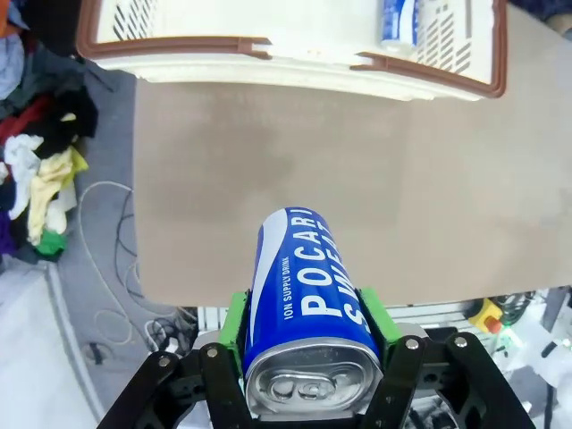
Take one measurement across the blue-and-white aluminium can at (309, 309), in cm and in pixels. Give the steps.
Physical size ≈ 4.4 cm
Opposite edges: (251, 312), (359, 308)
Size in pixels = √((359 − 251)² + (312 − 308)²) = 108 px
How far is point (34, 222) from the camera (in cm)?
104.6
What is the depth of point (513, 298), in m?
0.769
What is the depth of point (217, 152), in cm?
43.4
